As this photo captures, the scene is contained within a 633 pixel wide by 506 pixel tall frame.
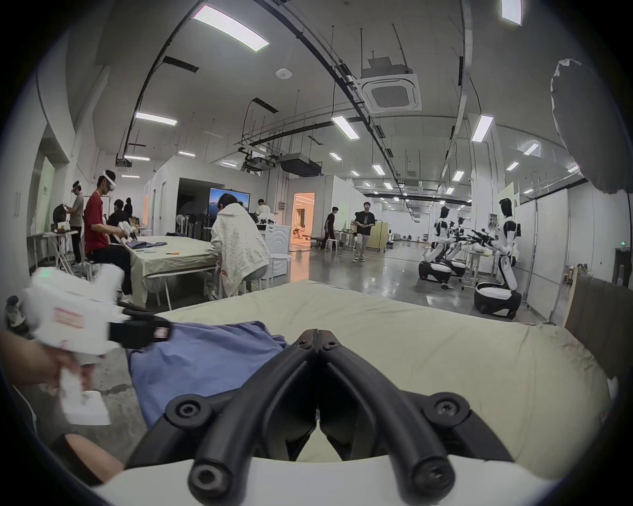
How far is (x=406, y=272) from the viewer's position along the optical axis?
13.886ft

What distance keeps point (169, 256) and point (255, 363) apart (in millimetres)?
1282

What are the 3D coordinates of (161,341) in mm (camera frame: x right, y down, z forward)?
(-460, 261, 393)

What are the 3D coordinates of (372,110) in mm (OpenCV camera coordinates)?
(1106, -2793, 2888)

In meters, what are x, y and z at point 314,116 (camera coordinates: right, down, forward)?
(-0.078, -4.796, 5.445)

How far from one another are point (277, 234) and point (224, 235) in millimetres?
1572

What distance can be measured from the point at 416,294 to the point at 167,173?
7.692 meters

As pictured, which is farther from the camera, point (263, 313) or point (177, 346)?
point (263, 313)

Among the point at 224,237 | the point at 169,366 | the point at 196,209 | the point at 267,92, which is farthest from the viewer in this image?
the point at 196,209

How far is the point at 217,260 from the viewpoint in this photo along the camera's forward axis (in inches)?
63.90

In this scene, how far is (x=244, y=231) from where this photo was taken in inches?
51.77

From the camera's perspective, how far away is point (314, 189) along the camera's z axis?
7725mm

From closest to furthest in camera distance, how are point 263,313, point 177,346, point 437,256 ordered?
1. point 177,346
2. point 263,313
3. point 437,256

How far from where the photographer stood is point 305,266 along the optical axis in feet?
13.948

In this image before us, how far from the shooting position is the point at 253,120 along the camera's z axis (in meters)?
6.109

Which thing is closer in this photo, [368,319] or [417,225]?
[368,319]

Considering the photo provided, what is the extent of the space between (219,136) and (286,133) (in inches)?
180.23

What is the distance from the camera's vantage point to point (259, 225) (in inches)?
107.72

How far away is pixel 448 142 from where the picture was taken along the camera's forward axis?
5481 millimetres

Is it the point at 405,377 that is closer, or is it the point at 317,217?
the point at 405,377

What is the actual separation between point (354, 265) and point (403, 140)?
6.148 m

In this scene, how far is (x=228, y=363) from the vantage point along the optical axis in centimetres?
41.7

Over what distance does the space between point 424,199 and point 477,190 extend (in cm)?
302.2
